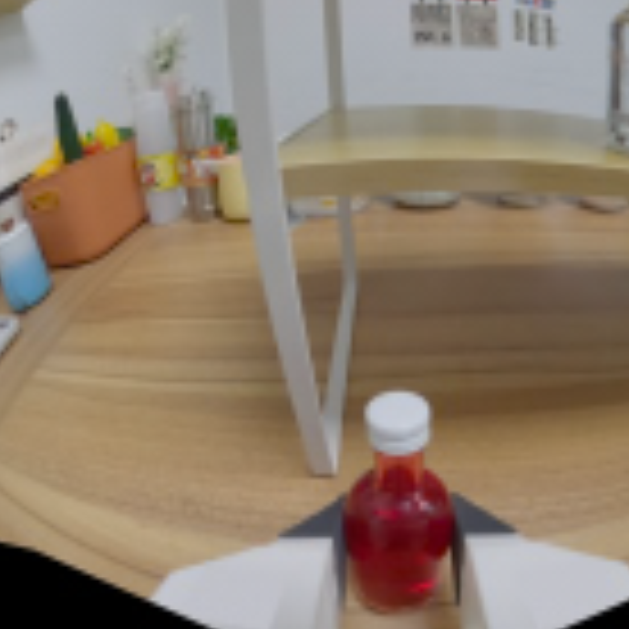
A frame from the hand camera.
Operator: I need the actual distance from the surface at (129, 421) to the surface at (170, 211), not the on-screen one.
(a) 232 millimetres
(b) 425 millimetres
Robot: b
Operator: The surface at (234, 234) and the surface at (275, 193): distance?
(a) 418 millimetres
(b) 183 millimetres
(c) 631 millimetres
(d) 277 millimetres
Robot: a
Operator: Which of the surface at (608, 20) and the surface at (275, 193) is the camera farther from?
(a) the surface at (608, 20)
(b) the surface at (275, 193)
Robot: a
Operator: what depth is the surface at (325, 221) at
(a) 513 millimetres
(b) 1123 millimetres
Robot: a
